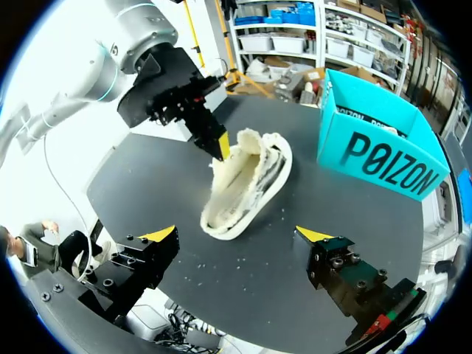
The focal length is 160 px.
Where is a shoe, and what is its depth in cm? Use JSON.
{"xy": [256, 154], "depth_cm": 30.4}
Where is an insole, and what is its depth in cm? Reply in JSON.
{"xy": [225, 206], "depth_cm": 29.2}
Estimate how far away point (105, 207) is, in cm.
37.8
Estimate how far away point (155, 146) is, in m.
0.492
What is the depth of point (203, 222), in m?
0.260
